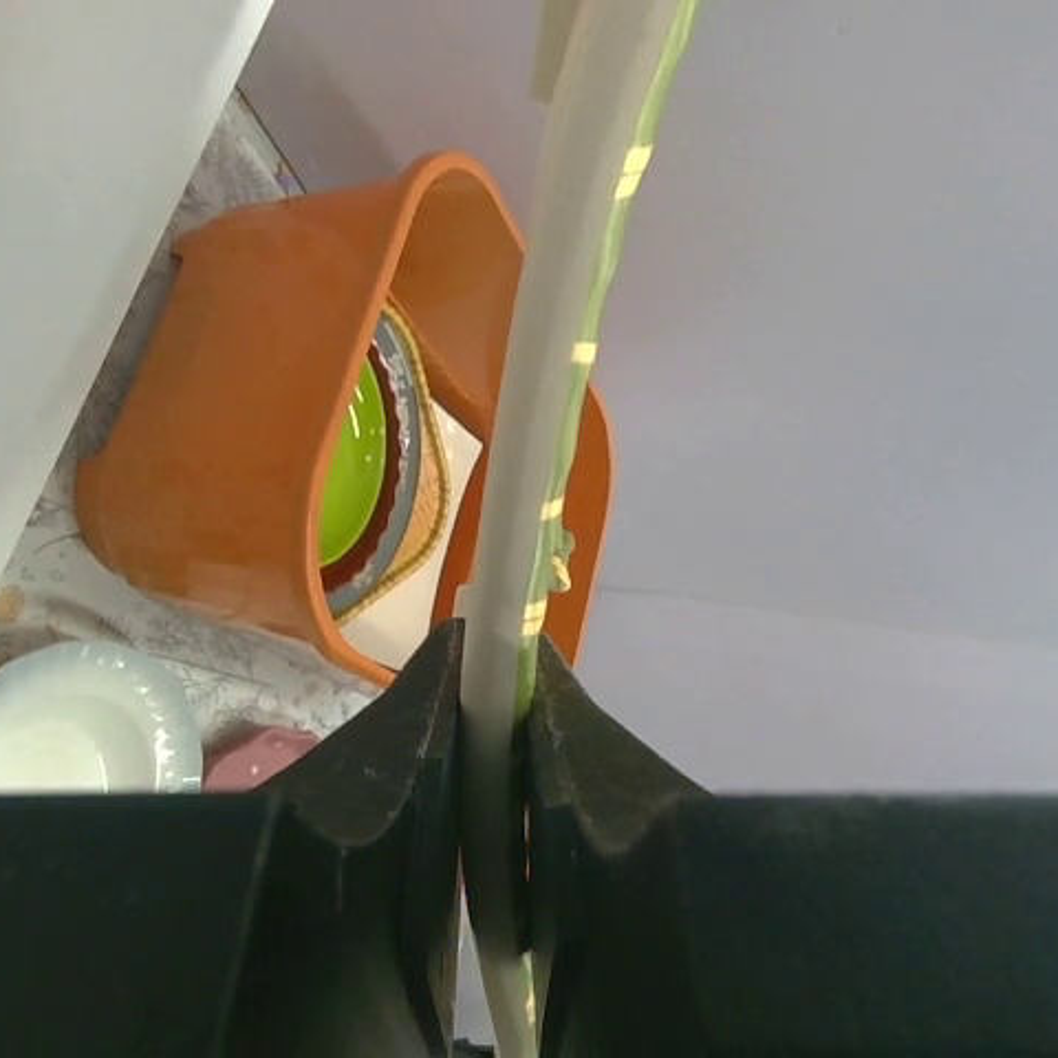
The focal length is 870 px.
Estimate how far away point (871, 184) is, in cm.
46.4
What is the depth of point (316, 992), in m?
0.05
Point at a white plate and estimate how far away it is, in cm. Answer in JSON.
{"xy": [73, 717], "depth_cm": 43.8}
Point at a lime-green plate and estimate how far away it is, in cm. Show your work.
Location: (358, 457)
Edge pixels: (334, 561), (378, 384)
Size in the image = sqrt((378 - 334)**2 + (561 - 384)**2) = 182 px
Actual size ~ 11.8 cm
Distance from the camera = focal length * actual size / size in the image = 870 * 11.8 / 182 = 56.4 cm
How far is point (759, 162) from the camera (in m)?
0.47
